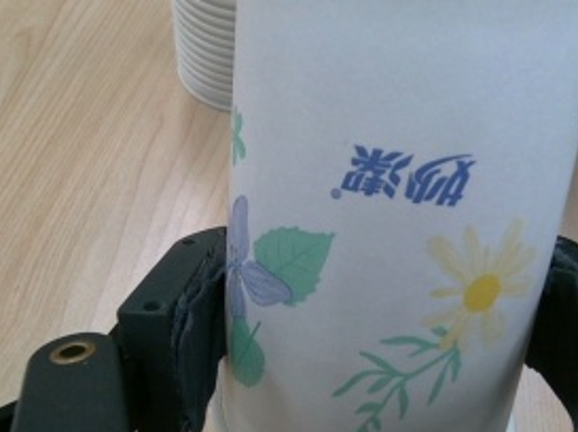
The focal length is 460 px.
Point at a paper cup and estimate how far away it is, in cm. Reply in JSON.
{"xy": [411, 100], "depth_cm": 5.8}
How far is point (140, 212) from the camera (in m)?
0.22
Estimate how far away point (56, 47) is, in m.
0.27
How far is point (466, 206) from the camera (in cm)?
6.4
